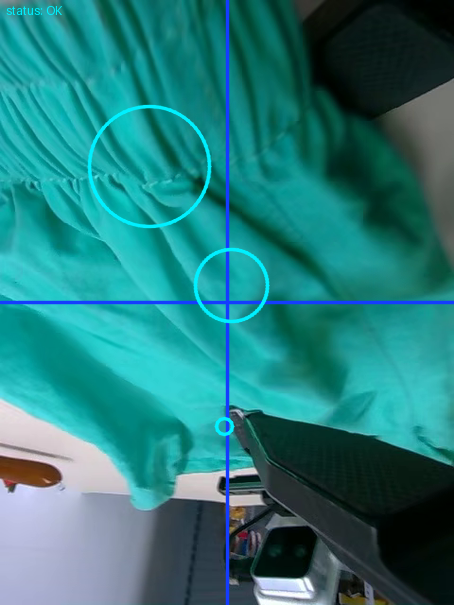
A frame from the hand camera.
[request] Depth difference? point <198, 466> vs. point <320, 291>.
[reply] 0.204 metres farther.
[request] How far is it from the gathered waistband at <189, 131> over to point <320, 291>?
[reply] Best guess: 0.051 metres.
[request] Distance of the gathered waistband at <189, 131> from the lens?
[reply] It's roughly 0.062 metres from the lens.
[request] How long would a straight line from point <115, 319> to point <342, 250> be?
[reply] It's about 0.070 metres.
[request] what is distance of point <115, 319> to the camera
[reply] Its depth is about 0.115 metres.
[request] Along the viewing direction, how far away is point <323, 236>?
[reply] Around 0.081 metres.
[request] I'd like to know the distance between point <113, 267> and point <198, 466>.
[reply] approx 0.242 metres
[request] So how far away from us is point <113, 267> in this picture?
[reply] 0.102 metres from the camera.
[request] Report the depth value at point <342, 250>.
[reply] Around 0.084 metres.
